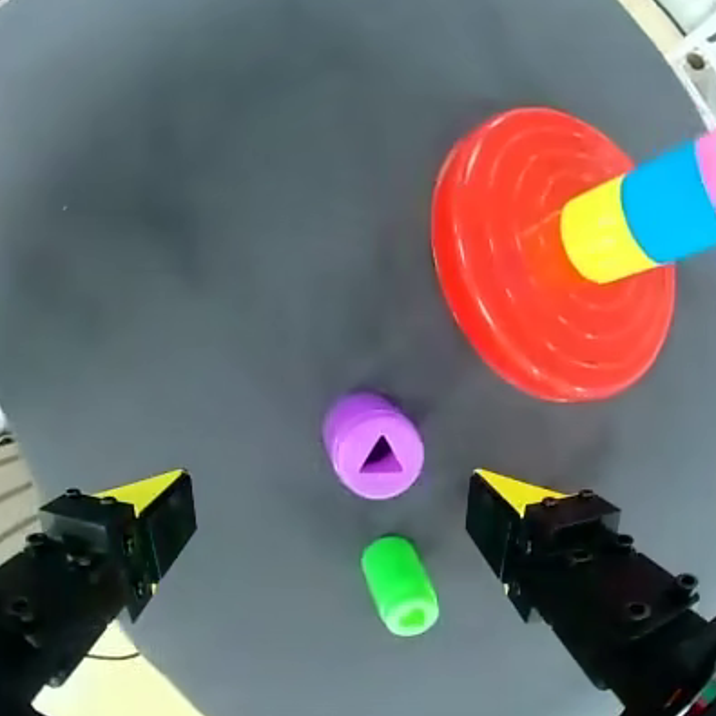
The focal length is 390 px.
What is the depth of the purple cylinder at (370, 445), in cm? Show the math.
Physical span: about 2.9 cm
Opposite edges: (332, 465), (412, 425)
Span in pixels = sqrt((412 - 332)^2 + (465 - 425)^2) = 89 px
Depth = focal length * physical span / span in pixels = 390 * 2.9 / 89 = 12.7 cm
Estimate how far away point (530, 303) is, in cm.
16.0
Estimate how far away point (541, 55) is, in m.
0.192
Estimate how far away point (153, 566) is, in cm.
7.5
